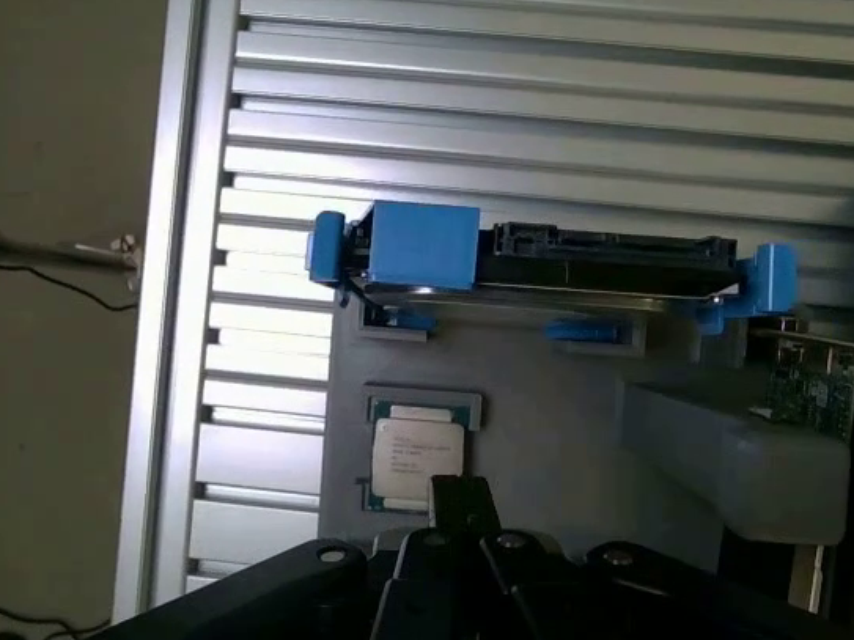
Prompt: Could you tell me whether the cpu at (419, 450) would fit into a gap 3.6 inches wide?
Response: yes

